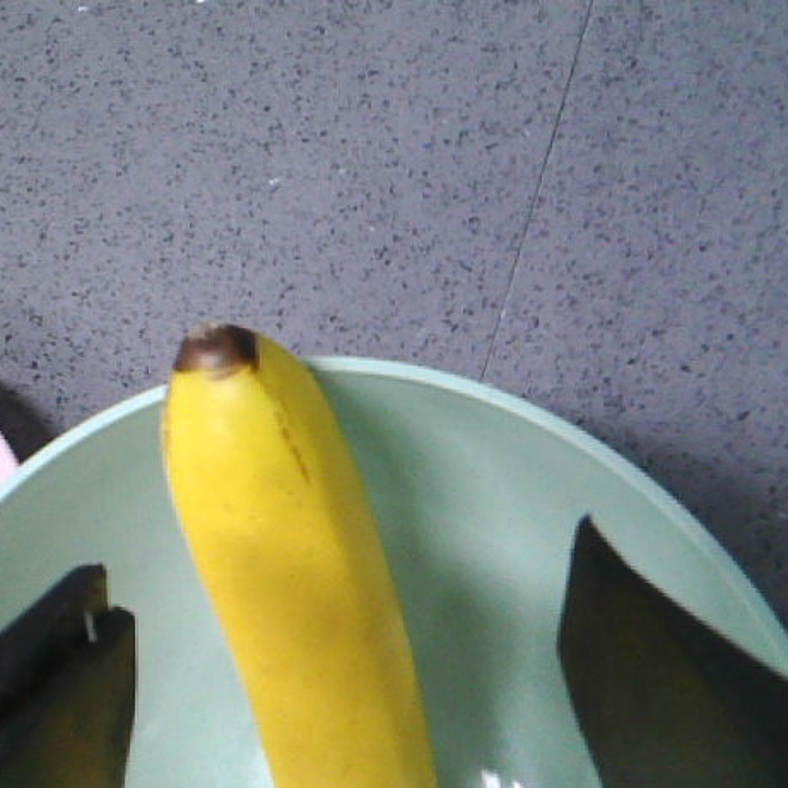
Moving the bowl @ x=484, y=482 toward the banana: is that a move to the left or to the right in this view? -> left
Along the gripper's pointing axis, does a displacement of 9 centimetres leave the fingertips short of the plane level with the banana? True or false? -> false
